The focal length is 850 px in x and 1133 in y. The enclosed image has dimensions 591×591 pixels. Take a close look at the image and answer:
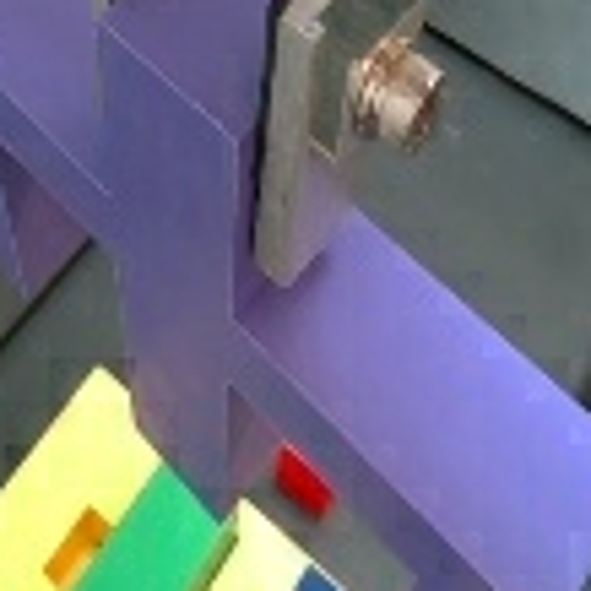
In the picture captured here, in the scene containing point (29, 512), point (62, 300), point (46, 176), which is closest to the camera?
point (46, 176)

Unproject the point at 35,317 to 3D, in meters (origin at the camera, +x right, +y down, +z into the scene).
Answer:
(-0.156, 0.010, 0.494)

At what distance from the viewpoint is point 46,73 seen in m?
0.179

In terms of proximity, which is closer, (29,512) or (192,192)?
(192,192)

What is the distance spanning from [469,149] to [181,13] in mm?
490

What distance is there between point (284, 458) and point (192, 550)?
0.103 metres

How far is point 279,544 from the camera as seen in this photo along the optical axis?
38.9 cm

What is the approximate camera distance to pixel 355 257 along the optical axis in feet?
0.537

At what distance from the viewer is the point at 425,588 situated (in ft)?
0.499

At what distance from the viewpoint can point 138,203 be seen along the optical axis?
15.7cm

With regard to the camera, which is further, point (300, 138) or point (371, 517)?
point (371, 517)

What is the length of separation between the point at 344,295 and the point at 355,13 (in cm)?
5.4

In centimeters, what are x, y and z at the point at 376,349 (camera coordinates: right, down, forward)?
(1.4, 0.7, 15.5)

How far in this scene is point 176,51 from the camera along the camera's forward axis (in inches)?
5.32

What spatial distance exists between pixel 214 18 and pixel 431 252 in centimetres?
43.2

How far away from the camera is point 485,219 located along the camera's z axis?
0.578 meters

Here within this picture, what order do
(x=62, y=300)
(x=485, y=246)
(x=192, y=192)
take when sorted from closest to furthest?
(x=192, y=192)
(x=62, y=300)
(x=485, y=246)

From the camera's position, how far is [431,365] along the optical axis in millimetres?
154

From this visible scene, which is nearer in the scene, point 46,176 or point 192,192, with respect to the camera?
point 192,192

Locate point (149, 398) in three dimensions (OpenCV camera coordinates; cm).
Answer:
(-3.5, 1.9, 20.2)

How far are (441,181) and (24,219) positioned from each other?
410 millimetres

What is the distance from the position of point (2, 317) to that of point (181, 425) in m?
0.312

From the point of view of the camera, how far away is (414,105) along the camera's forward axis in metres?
0.114
